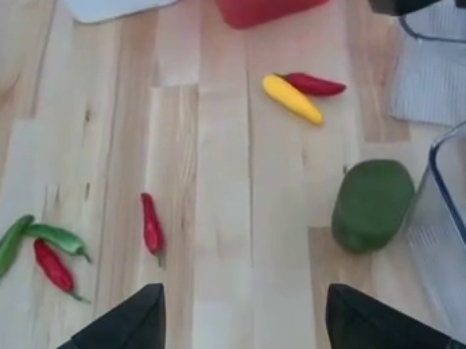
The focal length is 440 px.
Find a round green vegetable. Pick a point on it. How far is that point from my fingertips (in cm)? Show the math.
Where the fingertips would meet: at (247, 307), depth ≈ 11.0 cm
Round green vegetable: at (377, 190), depth ≈ 30.0 cm
Forward = object depth − fingertip depth = 30.0 − 11.0 = 19.0 cm
Right of the fingertips ≈ 10.8 cm
Down from the fingertips ≈ -4.7 cm
Total distance = √(forward² + right² + down²) = √(19.0² + 10.8² + (-4.7)²) = 22.4 cm
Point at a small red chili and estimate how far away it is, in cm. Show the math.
Position in the image: (317, 86)
Edges: (281, 77), (340, 93)
Apparent size = √((340 − 281)² + (93 − 77)²) = 61 px
Actual size ≈ 5.3 cm
Depth = focal length × actual size / apparent size = 440 × 5.3 / 61 = 38.2 cm
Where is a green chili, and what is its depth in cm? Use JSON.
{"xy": [6, 251], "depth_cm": 35.3}
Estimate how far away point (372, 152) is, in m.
0.36
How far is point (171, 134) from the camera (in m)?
0.39
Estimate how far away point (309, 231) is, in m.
0.34
